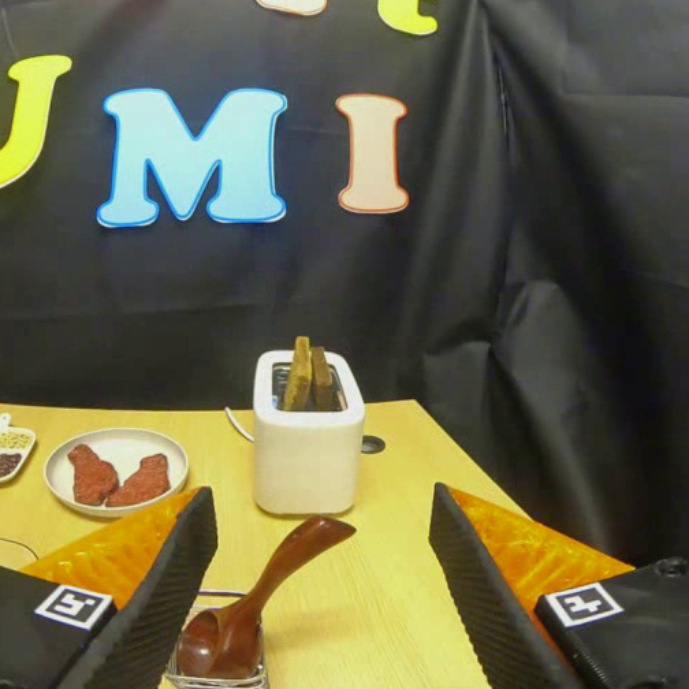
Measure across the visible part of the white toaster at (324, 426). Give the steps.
Physical size ≈ 11.3 cm
Opposite edges: (255, 425), (363, 428)
Size in pixels = sqrt((363 - 255)^2 + (428 - 425)^2) = 108 px
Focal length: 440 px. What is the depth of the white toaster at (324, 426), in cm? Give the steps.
Distance = focal length * physical size / size in pixels = 440 * 11.3 / 108 = 46.0 cm
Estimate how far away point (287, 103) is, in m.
0.808
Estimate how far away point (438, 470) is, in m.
0.576
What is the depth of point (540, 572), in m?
0.077
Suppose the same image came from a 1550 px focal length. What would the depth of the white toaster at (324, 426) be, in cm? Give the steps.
Distance = focal length * physical size / size in pixels = 1550 * 11.3 / 108 = 162.2 cm
